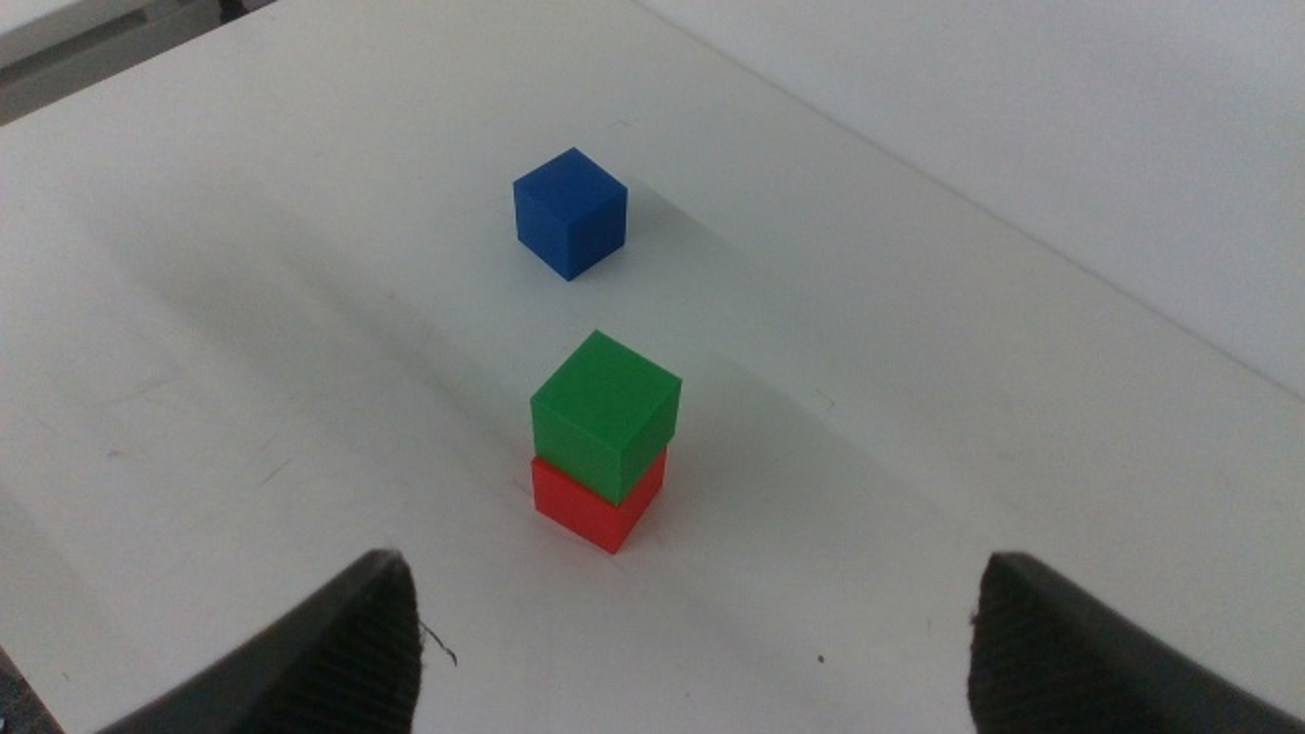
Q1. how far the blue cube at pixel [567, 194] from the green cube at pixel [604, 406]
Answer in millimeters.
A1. 188 mm.

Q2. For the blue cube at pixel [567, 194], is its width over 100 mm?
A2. No.

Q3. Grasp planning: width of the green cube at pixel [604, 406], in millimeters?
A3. 62 mm.

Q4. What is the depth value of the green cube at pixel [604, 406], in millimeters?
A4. 409 mm.

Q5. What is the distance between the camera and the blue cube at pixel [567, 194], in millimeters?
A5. 551 mm.

